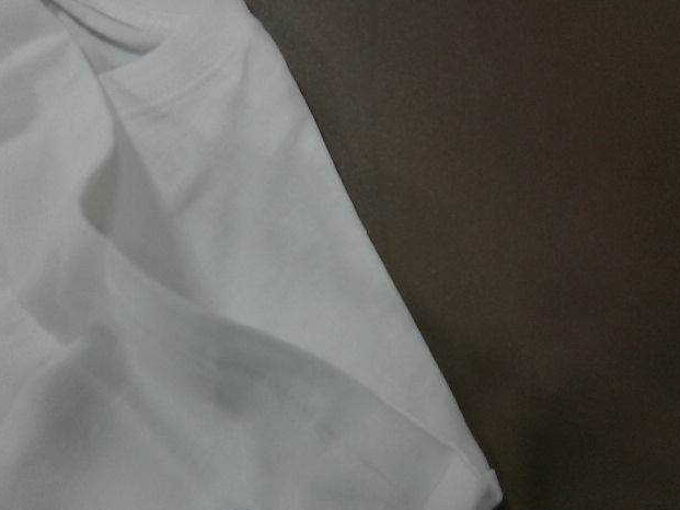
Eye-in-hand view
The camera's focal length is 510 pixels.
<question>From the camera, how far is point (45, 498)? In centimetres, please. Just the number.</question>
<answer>16.9</answer>
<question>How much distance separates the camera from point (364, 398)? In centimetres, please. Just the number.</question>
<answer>16.2</answer>
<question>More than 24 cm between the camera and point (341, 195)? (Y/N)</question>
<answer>N.</answer>
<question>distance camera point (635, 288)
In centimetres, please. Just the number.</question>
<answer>15.8</answer>
